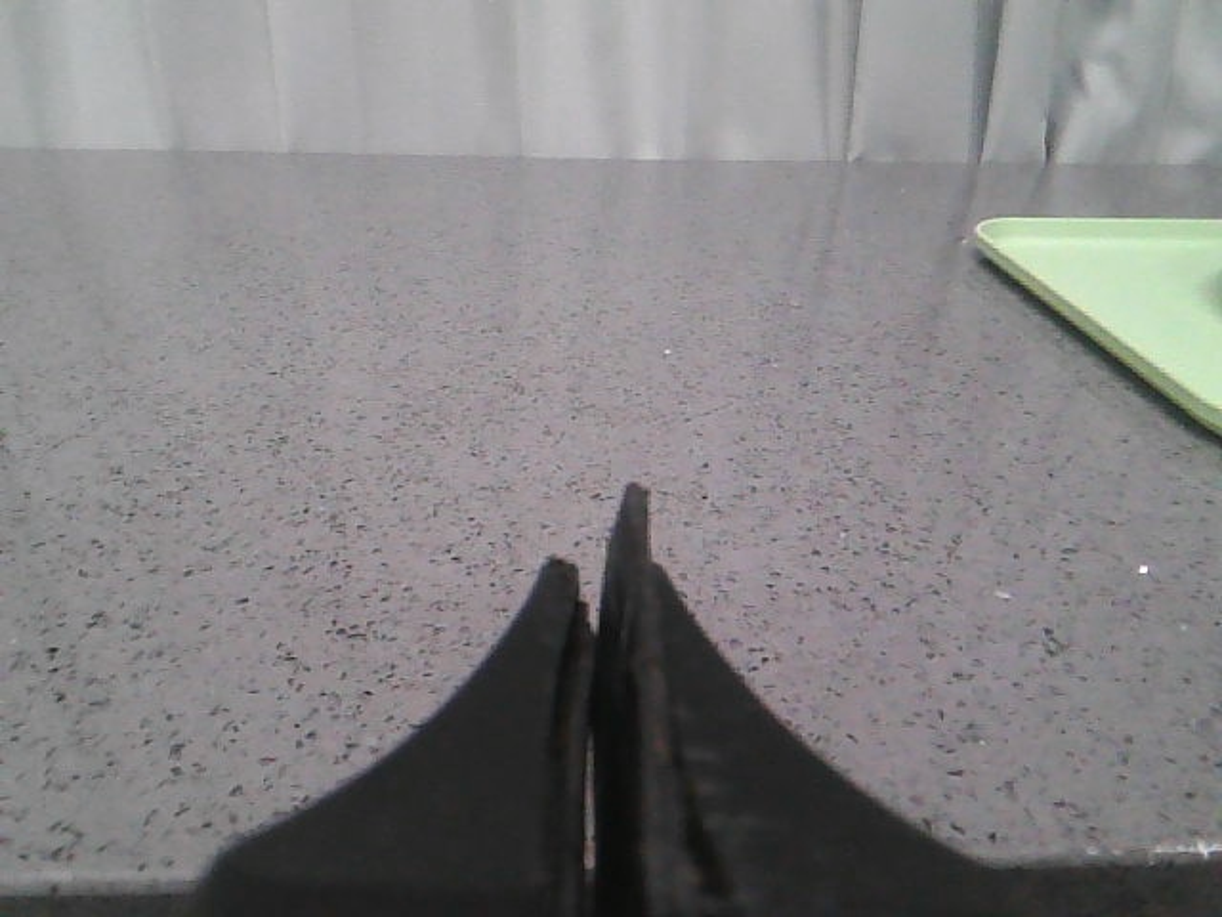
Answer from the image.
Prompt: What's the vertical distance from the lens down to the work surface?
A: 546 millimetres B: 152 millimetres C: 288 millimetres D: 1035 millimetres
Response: B

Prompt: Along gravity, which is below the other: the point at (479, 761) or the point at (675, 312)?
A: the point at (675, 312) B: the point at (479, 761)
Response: A

